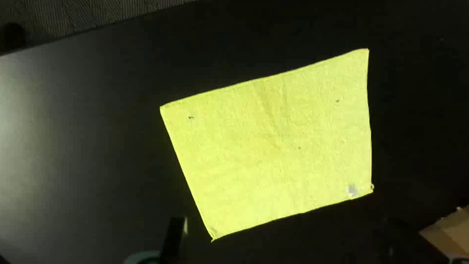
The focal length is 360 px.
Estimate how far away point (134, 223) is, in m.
0.693
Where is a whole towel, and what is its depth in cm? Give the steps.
Position in the image: (278, 148)
Edge pixels: (183, 173), (369, 119)
Apparent size = sqrt((369 - 183)^2 + (173 - 119)^2) = 194 px
Real size: about 33.7 cm
Distance = focal length * real size / apparent size = 360 * 33.7 / 194 = 62.5 cm
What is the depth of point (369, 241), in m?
0.793
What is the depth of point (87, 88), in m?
0.551
